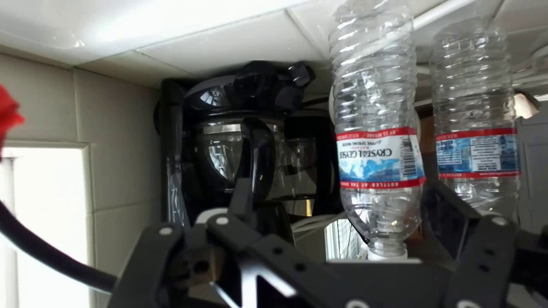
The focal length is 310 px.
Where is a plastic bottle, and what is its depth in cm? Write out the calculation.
Position in the image: (373, 58)
Endpoints: (336, 132), (412, 126)
Size in the image = sqrt((412 - 336)^2 + (132 - 126)^2) = 76 px
Actual size ≈ 5.2 cm
Distance from the camera = focal length * actual size / size in the image = 310 * 5.2 / 76 = 21.2 cm
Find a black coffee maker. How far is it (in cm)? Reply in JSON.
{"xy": [221, 118], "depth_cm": 35.6}
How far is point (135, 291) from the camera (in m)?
0.081
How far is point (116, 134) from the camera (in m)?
0.366
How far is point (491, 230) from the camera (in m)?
0.109
